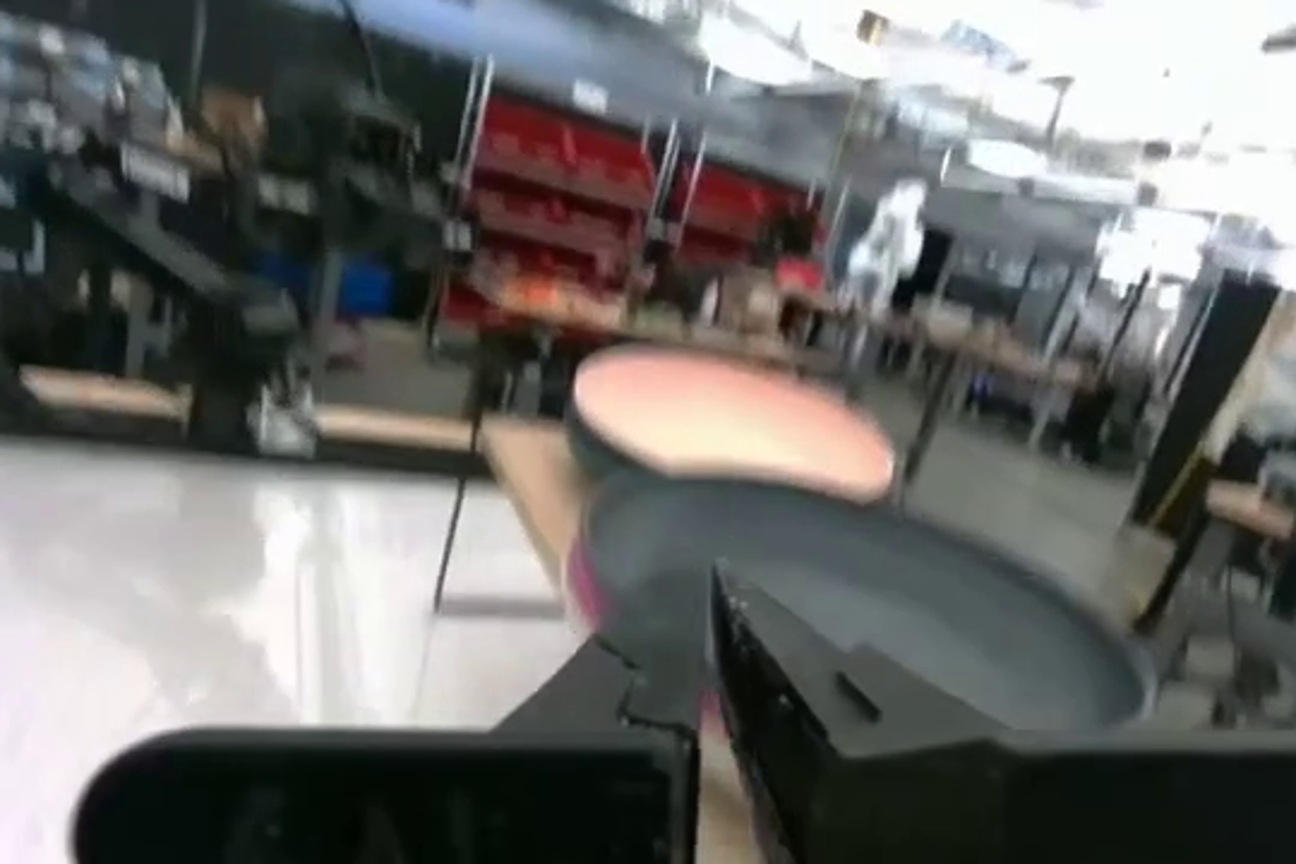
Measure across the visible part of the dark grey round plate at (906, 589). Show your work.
Actual size ≈ 18.0 cm
Edge pixels: (583, 524), (1151, 668)
Apparent size = √((1151 - 583)² + (668 - 524)²) = 586 px
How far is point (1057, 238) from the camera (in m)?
4.881
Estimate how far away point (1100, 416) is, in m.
5.010
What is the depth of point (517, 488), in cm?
42.8
